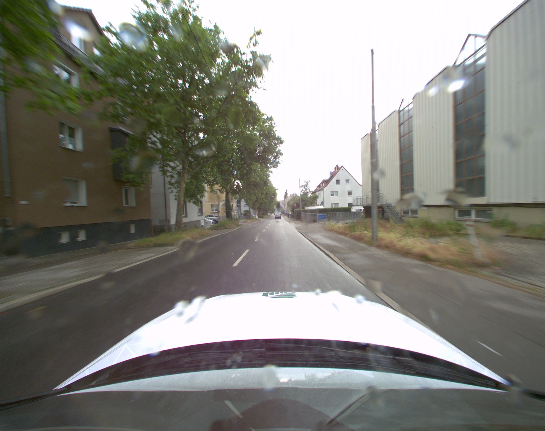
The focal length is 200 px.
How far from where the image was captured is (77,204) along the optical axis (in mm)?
12099

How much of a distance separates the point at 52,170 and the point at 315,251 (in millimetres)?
13795

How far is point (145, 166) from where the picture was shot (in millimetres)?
10754

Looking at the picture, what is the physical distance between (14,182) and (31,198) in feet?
2.81

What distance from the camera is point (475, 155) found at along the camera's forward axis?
39.0 ft

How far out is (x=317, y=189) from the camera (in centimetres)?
5878

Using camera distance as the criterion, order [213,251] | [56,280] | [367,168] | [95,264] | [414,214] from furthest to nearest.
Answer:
1. [367,168]
2. [414,214]
3. [213,251]
4. [95,264]
5. [56,280]

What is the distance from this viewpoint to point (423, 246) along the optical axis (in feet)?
21.3

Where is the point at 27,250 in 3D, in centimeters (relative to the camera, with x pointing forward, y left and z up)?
(932, 1136, -165)

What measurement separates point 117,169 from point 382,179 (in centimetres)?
2424

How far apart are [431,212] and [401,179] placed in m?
4.68

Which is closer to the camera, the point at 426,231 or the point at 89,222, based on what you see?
the point at 426,231

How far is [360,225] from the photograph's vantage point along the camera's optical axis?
38.3 ft

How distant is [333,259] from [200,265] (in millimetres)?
4352

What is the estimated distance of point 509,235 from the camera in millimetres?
9431

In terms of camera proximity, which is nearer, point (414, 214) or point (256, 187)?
point (414, 214)

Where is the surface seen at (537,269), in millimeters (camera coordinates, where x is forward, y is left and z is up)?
(4582, -5874, -1234)

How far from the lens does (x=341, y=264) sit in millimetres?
6115

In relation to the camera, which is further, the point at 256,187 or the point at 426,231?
the point at 256,187

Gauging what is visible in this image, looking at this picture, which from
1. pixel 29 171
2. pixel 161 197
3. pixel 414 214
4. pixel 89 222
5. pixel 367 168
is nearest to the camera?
pixel 29 171

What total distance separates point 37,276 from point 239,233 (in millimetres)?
12156

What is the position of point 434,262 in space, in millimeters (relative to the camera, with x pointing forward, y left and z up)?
(5575, -4321, -1304)

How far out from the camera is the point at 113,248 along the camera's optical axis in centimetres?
1225
